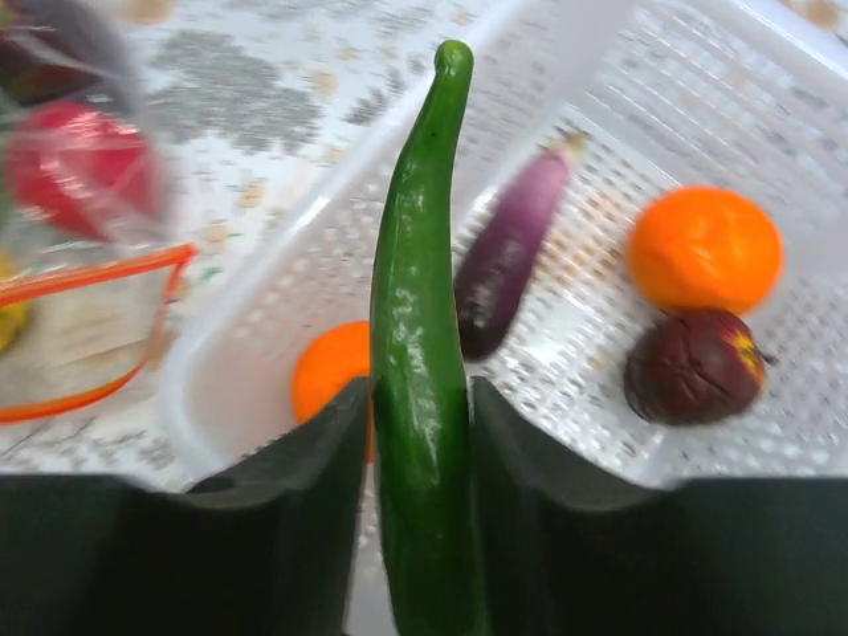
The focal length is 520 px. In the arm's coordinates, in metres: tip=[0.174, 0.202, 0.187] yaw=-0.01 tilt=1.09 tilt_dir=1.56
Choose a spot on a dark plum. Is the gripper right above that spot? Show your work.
Dark plum: pixel (693, 367)
Where the gripper would land: (419, 390)
Error right in the image ≈ 0.135 m
Error up in the image ≈ 0.021 m
Image right, in the arm's axes = (cos(yaw), sin(yaw)) = (cos(-0.01), sin(-0.01)) = (1.000, -0.010)
Image up, in the arm's axes = (-sin(yaw), cos(yaw)) = (0.010, 1.000)
Move = error right × image right + error up × image up = 0.135 × (1.000, -0.010) + 0.021 × (0.010, 1.000) = (0.135, 0.020) m
Goal = tip + move = (0.174, 0.202) + (0.135, 0.020) = (0.309, 0.222) m
Distance to move = √(0.135² + 0.020²) = 0.136 m
Lined up (within 0.02 m)? 0.136 ≥ 0.02, so no
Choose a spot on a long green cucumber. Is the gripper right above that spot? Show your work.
Long green cucumber: pixel (422, 331)
Where the gripper would land: (419, 390)
Error right in the image ≈ 0.001 m
Error up in the image ≈ 0.015 m
Image right, in the arm's axes = (cos(yaw), sin(yaw)) = (cos(-0.01), sin(-0.01)) = (1.000, -0.010)
Image up, in the arm's axes = (-sin(yaw), cos(yaw)) = (0.010, 1.000)
Move = error right × image right + error up × image up = 0.001 × (1.000, -0.010) + 0.015 × (0.010, 1.000) = (0.001, 0.015) m
Goal = tip + move = (0.174, 0.202) + (0.001, 0.015) = (0.175, 0.217) m
Distance to move = √(0.001² + 0.015²) = 0.015 m
Lined up (within 0.02 m)? 0.015 < 0.02, so yes
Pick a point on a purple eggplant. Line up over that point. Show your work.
Purple eggplant: pixel (512, 259)
Where the gripper would land: (419, 390)
Error right in the image ≈ 0.049 m
Error up in the image ≈ 0.084 m
Image right, in the arm's axes = (cos(yaw), sin(yaw)) = (cos(-0.01), sin(-0.01)) = (1.000, -0.010)
Image up, in the arm's axes = (-sin(yaw), cos(yaw)) = (0.010, 1.000)
Move = error right × image right + error up × image up = 0.049 × (1.000, -0.010) + 0.084 × (0.010, 1.000) = (0.050, 0.084) m
Goal = tip + move = (0.174, 0.202) + (0.050, 0.084) = (0.224, 0.286) m
Distance to move = √(0.050² + 0.084²) = 0.098 m
Lined up to begin with (within 0.02 m)? 0.098 ≥ 0.02, so no
